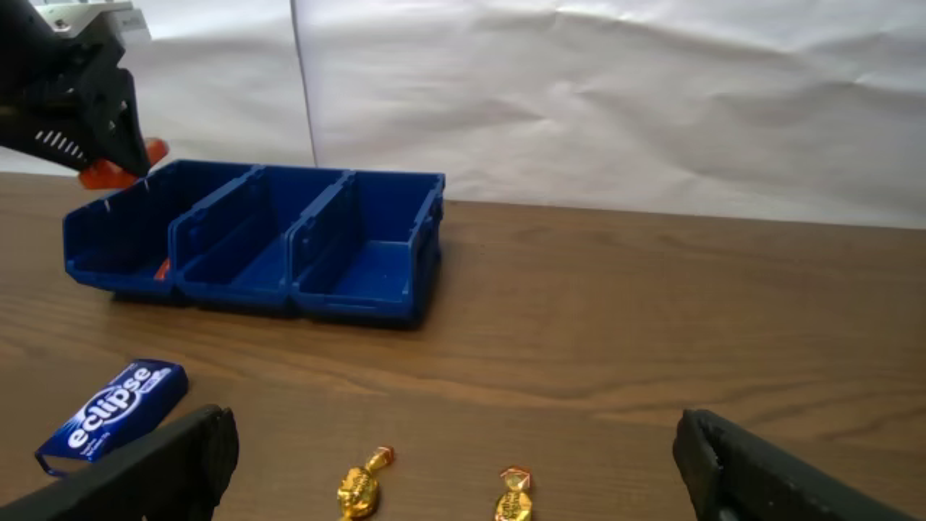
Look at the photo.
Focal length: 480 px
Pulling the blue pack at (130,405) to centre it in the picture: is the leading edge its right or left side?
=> right
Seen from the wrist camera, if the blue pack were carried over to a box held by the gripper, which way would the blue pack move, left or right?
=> right
